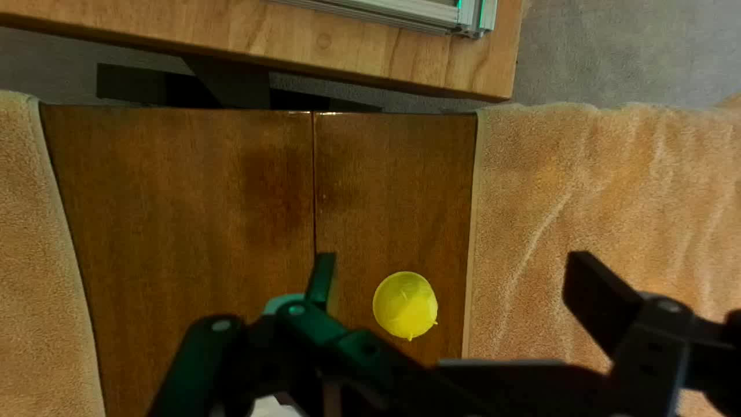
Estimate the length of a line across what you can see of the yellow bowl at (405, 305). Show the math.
Real size: about 5.9 cm
Opposite edges: (389, 276), (420, 335)
Size in the image = sqrt((420 - 389)^2 + (335 - 276)^2) = 67 px
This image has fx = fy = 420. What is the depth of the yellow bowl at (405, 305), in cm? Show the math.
Distance = focal length * real size / size in the image = 420 * 5.9 / 67 = 37.0 cm
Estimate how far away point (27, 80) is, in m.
0.922
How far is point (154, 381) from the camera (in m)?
0.366
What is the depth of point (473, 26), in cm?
39.7
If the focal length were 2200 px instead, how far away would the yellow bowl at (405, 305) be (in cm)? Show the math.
Distance = focal length * real size / size in the image = 2200 * 5.9 / 67 = 193.7 cm
